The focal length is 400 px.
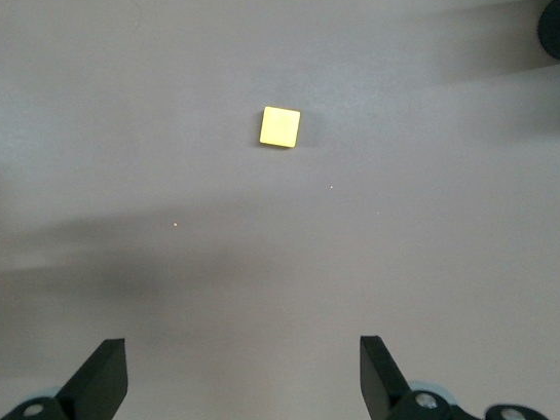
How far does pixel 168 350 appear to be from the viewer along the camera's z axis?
2.119 feet

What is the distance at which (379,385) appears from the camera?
0.409 ft

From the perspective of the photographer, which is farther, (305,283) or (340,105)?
(305,283)

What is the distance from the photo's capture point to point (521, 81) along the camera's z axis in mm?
582

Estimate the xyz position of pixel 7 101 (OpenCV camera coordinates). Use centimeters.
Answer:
(-40.6, -16.3, 57.3)

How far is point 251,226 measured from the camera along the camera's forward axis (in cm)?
61.3

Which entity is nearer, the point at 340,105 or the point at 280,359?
the point at 340,105

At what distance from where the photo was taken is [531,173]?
60.6 centimetres

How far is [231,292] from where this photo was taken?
631 millimetres

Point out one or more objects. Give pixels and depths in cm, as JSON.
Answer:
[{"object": "block", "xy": [280, 126], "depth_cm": 53.7}]

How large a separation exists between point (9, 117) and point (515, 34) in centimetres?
75.4

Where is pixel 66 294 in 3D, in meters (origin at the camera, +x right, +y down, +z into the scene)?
(-0.342, 0.135, 0.626)

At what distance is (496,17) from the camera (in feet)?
1.858

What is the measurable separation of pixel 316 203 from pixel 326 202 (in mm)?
14

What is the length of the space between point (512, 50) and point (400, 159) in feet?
0.729

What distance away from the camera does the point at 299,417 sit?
2.200 feet

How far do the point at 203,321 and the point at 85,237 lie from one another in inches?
8.97

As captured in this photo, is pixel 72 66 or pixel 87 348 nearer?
pixel 72 66
